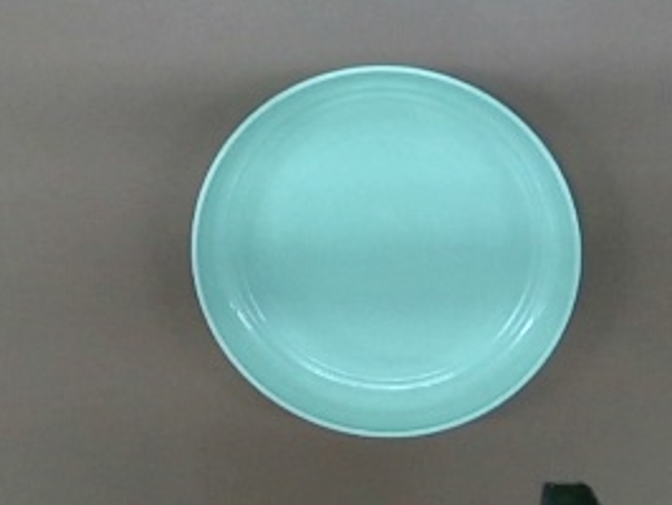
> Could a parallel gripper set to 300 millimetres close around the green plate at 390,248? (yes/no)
Yes.
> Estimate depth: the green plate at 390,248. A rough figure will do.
21 inches.
